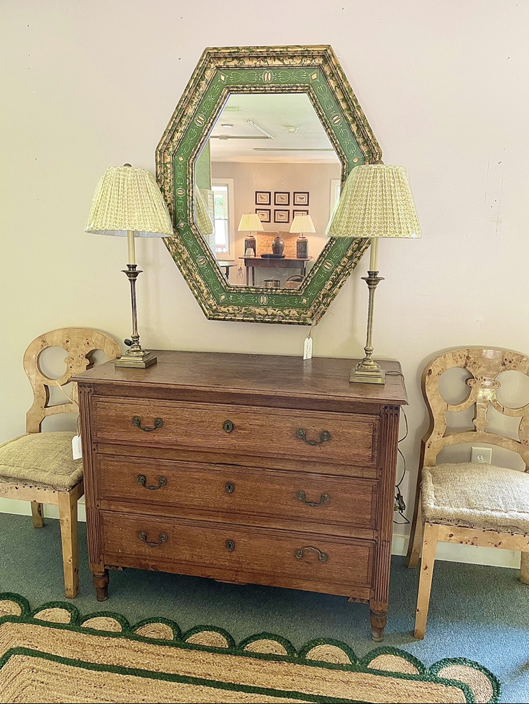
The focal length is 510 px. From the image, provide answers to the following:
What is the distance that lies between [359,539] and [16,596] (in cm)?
132

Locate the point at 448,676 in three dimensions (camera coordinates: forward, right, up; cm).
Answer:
(159, 58, -102)

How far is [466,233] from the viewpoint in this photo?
6.45 ft

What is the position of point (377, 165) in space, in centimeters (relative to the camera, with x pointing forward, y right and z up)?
(167, 37, 61)

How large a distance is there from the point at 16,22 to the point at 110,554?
220 cm

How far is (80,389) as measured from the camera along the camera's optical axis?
180cm

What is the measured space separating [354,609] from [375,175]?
155cm

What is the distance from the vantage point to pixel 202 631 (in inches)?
69.4

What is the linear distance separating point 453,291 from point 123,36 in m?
1.67

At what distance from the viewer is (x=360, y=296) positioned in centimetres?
208

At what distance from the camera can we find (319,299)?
2049 mm

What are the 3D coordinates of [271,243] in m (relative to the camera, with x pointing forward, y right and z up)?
(2.01, 0.03, 0.43)

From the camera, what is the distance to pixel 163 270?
2.20 metres

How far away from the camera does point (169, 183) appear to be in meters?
2.06

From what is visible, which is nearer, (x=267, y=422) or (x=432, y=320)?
(x=267, y=422)

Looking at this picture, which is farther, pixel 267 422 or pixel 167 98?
pixel 167 98

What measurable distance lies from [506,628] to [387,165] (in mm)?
1666

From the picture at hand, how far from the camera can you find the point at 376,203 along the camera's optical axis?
165 cm

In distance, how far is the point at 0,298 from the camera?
2.40 m

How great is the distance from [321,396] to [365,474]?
299mm
